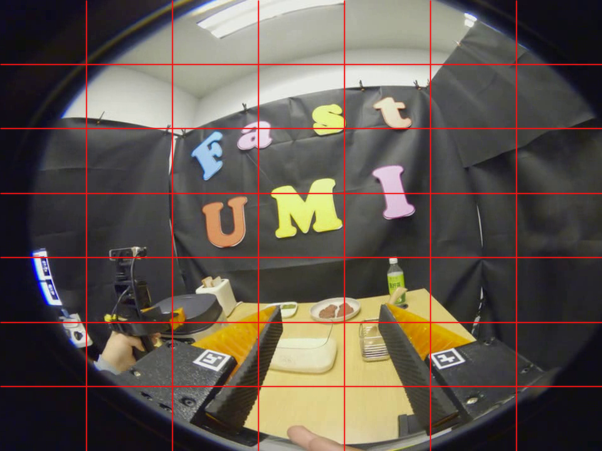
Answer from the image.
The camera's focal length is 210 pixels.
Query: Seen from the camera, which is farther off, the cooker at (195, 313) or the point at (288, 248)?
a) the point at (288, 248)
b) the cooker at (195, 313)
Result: a
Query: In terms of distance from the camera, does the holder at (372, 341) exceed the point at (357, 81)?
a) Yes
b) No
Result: b
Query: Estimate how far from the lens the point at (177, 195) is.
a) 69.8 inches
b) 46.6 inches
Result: b
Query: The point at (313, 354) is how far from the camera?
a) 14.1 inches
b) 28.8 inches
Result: a
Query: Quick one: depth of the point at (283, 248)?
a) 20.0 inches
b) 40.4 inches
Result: b
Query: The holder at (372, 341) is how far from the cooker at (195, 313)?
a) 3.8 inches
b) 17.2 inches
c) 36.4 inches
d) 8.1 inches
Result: b
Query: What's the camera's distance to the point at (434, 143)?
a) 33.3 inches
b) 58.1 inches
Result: a
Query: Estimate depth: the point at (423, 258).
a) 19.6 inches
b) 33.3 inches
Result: b
